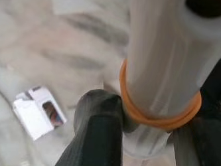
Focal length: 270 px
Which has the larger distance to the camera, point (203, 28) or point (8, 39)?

Point (8, 39)

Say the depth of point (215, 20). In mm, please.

About 75 millimeters

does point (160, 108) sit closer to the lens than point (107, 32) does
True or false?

True

